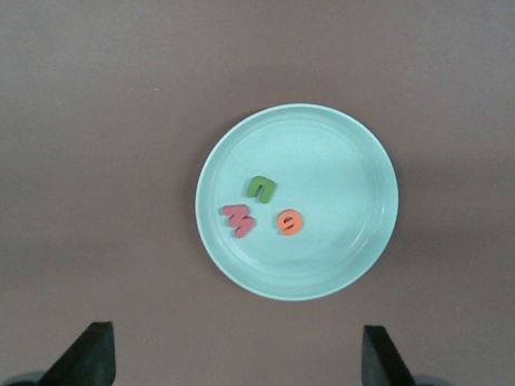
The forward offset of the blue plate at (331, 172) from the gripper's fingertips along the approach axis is 270 millimeters.
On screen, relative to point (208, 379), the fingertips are higher.
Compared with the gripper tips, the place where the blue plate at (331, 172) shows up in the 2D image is higher.
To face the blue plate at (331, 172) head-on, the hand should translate 75 millimeters right and 37 millimeters up.
